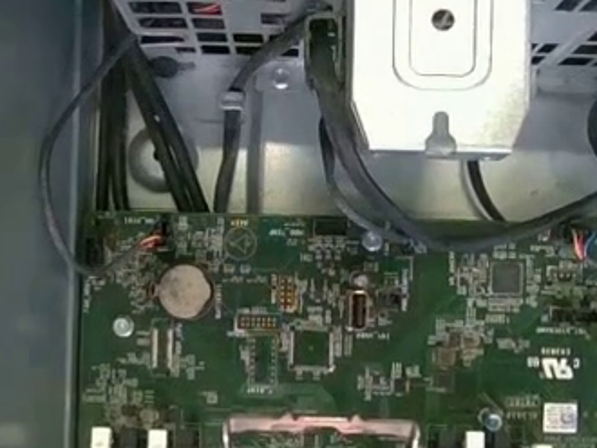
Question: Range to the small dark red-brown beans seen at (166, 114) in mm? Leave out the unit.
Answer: no small dark red-brown beans visible

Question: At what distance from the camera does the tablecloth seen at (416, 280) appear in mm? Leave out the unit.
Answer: no tablecloth in view

